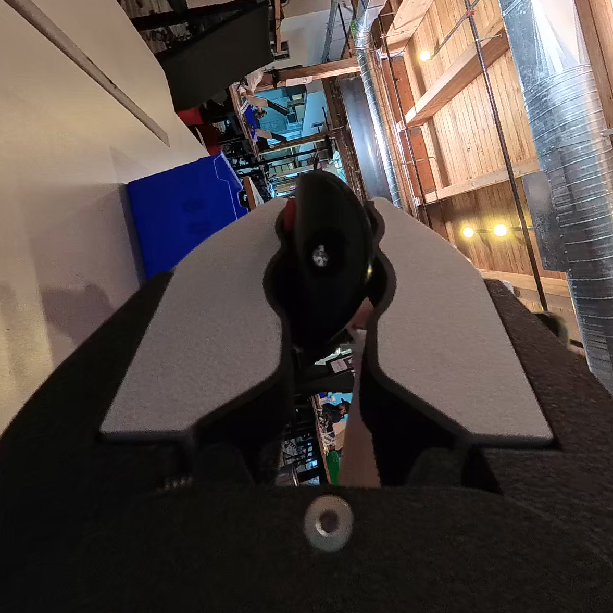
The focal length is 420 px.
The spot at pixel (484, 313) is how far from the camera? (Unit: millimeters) about 85 millimeters
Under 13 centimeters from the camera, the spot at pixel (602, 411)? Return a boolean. true
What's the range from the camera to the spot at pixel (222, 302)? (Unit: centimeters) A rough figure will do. about 9 centimeters
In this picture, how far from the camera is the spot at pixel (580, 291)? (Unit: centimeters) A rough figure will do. about 257 centimeters
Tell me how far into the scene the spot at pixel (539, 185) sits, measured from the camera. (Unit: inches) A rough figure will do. about 102 inches
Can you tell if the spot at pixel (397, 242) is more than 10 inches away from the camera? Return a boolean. false
